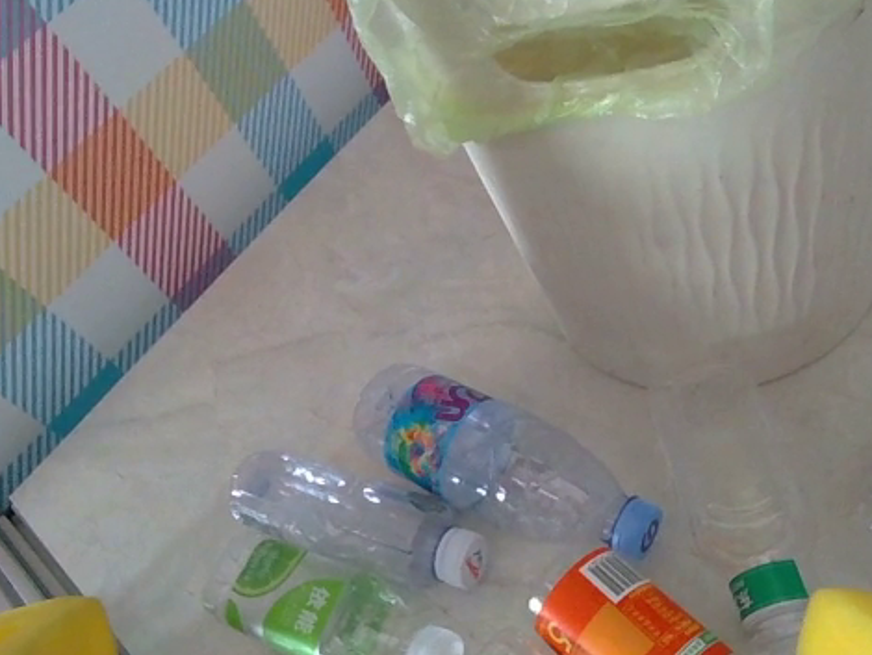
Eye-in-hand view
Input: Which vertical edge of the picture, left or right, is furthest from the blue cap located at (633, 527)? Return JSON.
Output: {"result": "left"}
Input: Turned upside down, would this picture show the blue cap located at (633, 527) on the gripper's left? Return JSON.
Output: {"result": "yes"}
